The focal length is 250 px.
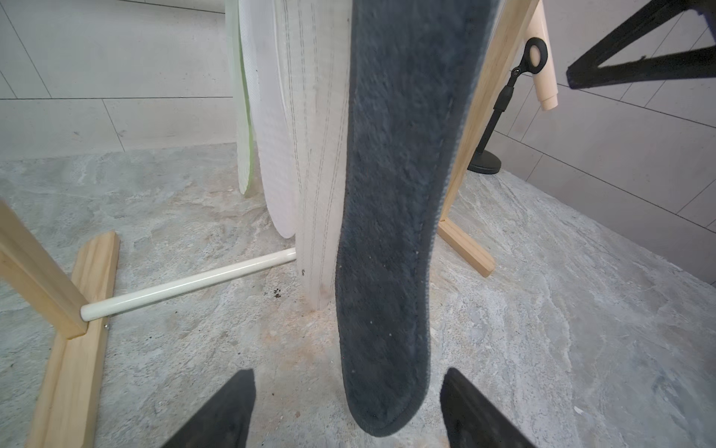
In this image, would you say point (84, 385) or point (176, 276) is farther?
point (176, 276)

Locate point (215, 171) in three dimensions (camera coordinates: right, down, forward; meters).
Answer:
(-0.223, -0.100, 0.421)

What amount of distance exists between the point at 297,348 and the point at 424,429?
0.395ft

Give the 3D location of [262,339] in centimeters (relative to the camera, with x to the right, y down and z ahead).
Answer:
(-7.8, 9.0, 23.0)

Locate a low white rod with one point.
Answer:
(185, 282)

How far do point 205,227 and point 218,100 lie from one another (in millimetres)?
294

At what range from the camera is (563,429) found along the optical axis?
209 millimetres

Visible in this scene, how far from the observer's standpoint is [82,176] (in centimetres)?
36.8

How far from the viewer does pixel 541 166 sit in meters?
0.595

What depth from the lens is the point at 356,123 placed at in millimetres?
110

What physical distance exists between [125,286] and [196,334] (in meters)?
0.098

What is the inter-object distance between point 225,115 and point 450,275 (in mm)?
504

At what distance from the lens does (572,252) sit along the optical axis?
15.66 inches

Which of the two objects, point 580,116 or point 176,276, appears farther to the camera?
point 580,116

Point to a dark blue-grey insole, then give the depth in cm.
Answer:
[392, 233], 10.7 cm

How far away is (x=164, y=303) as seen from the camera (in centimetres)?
24.3

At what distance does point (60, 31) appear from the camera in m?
0.350

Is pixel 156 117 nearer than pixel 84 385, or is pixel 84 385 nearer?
pixel 84 385

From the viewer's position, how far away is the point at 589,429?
212mm
